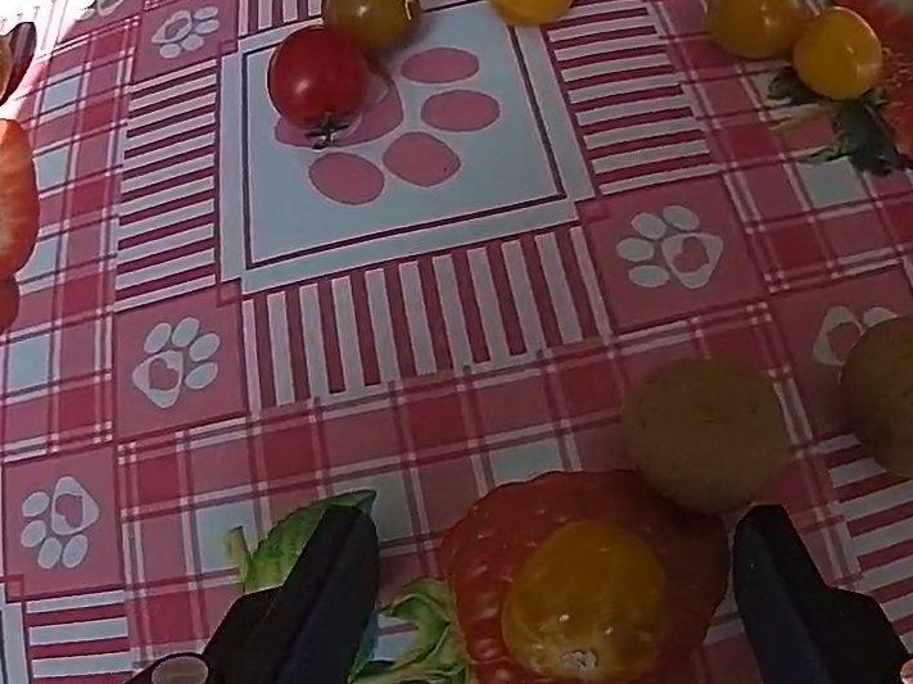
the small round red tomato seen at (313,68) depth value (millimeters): 148
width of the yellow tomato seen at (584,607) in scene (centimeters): 2.3
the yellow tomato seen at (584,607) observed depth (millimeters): 102
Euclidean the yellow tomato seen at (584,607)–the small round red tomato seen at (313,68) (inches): 4.4
